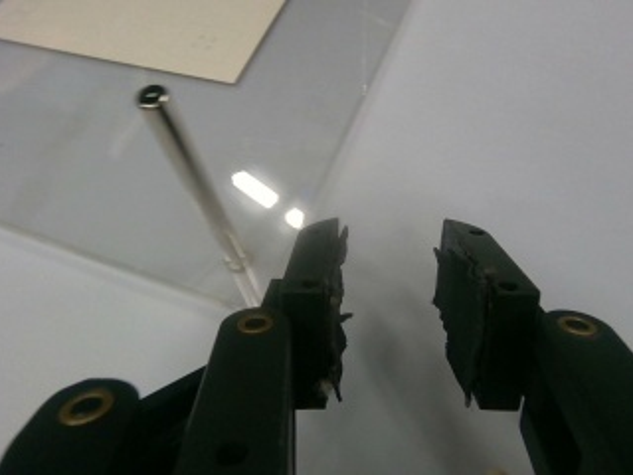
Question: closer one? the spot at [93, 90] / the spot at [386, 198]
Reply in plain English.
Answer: It looks like the spot at [386, 198] is nearer.

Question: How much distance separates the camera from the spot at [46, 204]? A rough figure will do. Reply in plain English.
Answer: Roughly 16 cm.

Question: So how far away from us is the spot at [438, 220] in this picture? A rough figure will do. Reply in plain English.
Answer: 15 cm, roughly.

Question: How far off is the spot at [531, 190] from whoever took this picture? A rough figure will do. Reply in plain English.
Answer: That's 15 cm.

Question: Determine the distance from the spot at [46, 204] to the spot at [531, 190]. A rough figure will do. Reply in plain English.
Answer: Close to 18 cm.

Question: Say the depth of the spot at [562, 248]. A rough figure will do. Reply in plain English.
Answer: Maybe 14 cm.

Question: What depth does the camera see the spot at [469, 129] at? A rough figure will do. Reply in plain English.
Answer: I'd estimate 17 cm.

